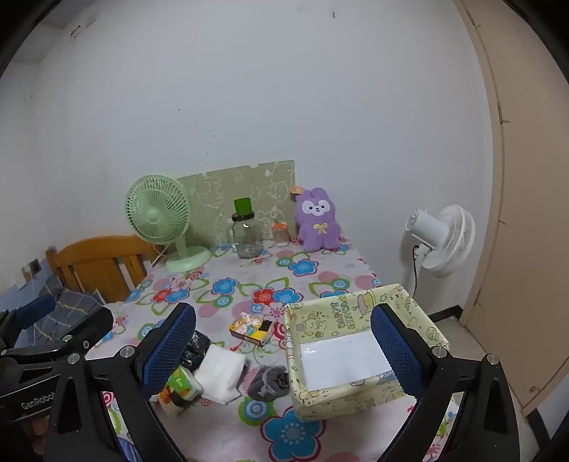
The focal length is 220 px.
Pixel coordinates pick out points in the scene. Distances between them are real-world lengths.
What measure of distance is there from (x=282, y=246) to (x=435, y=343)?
594mm

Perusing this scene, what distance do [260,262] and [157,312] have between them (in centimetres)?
33.5

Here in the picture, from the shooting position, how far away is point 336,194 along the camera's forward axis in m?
0.774

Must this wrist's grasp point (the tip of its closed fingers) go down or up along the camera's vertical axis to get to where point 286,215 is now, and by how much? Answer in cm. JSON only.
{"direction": "up", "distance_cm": 13.9}

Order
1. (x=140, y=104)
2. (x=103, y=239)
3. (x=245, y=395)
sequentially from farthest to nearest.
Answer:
1. (x=103, y=239)
2. (x=140, y=104)
3. (x=245, y=395)

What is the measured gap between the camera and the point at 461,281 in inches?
38.68

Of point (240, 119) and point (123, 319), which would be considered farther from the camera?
point (240, 119)

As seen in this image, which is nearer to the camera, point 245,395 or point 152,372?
point 152,372

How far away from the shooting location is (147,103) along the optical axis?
588mm

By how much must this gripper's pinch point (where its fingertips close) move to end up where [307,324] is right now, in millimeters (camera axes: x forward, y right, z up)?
(199, 38, -91)

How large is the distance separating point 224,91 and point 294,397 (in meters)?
0.835

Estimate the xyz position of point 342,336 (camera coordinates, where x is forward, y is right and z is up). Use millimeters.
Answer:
(342, 103, -159)

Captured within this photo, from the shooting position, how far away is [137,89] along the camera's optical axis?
0.554 meters

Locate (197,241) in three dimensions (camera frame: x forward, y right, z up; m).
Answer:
(0.819, -0.334, 0.008)

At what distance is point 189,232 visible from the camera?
80.3cm

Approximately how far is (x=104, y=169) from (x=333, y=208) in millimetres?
947

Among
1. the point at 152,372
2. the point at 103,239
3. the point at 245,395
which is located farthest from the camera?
the point at 103,239

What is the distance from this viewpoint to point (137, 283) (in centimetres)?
84.2

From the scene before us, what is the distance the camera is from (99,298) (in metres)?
0.810

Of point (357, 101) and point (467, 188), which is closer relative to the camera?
point (357, 101)

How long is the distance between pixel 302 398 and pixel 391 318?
14.7 cm

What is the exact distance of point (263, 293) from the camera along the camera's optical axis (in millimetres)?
514

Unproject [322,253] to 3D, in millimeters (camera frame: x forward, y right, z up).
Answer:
(666, 120, -31)

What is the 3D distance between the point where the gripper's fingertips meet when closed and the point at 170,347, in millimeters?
72

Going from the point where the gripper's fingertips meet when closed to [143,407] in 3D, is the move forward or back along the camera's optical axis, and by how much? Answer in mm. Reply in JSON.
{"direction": "back", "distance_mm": 90}

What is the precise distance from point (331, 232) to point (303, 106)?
0.448 m

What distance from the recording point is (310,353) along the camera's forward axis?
1.062 ft
